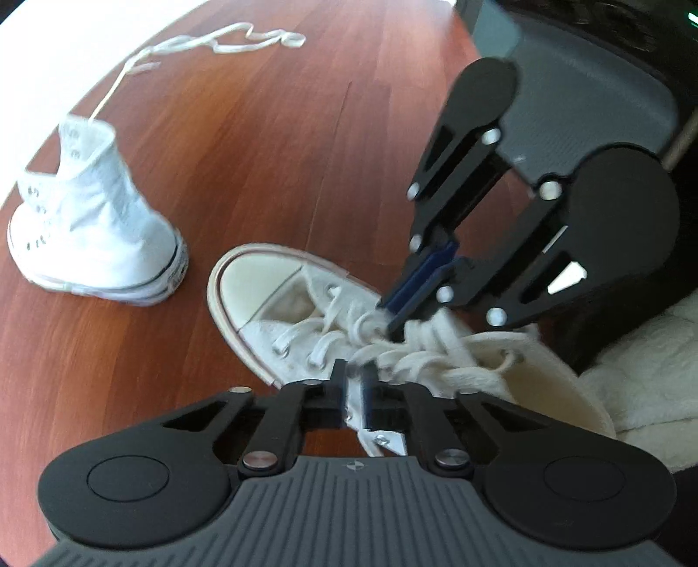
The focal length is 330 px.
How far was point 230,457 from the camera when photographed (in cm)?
6.6

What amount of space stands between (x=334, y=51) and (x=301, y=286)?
43.2 centimetres

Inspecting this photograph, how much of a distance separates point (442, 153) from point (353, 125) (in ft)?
0.732

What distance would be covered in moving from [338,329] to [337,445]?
3.28 inches

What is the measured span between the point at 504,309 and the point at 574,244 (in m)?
0.036

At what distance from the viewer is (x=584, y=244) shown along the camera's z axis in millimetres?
88

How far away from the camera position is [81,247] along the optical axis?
0.168m

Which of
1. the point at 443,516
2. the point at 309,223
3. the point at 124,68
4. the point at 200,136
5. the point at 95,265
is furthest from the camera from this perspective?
the point at 124,68

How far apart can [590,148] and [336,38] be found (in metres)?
0.536

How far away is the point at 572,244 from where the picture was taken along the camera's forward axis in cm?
9.1

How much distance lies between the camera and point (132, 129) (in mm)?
306

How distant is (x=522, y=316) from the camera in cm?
10.6

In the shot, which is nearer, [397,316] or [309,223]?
[397,316]

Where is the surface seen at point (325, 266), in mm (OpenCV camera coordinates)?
(-21, -13, 218)

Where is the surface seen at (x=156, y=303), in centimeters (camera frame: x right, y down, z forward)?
(-15.9, 1.5, 22.2)

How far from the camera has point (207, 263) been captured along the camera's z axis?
24.2 centimetres

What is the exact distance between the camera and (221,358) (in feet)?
0.696

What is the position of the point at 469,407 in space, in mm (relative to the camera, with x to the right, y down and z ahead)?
(32, 35, 85)

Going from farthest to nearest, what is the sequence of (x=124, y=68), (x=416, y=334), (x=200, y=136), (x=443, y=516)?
(x=124, y=68) → (x=200, y=136) → (x=416, y=334) → (x=443, y=516)

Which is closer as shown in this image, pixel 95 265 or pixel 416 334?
pixel 416 334

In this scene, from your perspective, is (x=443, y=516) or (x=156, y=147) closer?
(x=443, y=516)

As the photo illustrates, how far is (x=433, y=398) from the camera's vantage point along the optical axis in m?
0.094

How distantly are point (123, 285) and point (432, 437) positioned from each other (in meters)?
0.226
